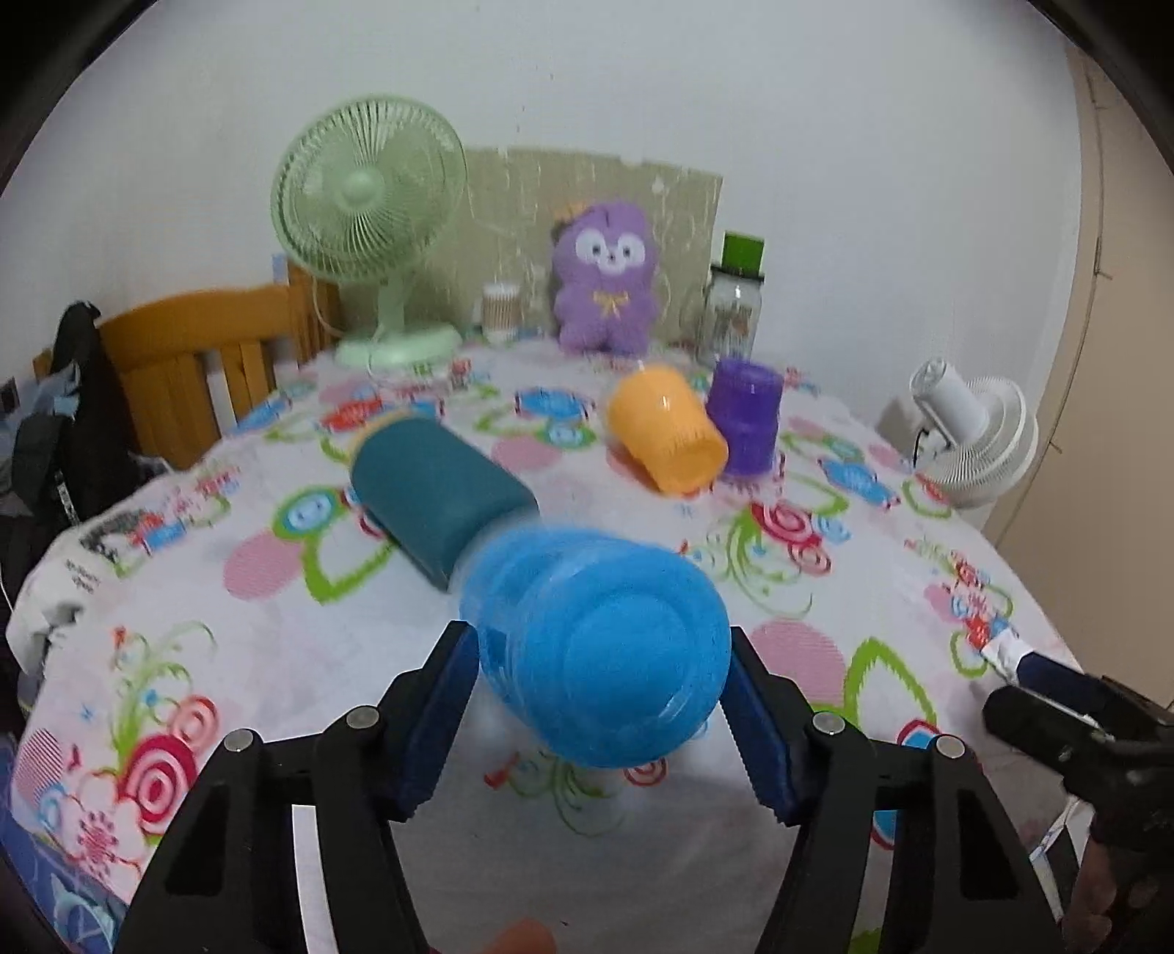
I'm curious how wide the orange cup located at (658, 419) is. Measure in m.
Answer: I'd estimate 0.060m.
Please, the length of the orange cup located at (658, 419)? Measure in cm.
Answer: Approximately 9.3cm.
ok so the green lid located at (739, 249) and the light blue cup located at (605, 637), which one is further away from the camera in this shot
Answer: The green lid is the more distant one.
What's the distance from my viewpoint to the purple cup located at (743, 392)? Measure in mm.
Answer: The camera is 295mm from the purple cup located at (743, 392).
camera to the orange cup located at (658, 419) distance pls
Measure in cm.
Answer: Depth: 28.6cm.
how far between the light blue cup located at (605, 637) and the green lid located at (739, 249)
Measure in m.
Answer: Around 0.546m.
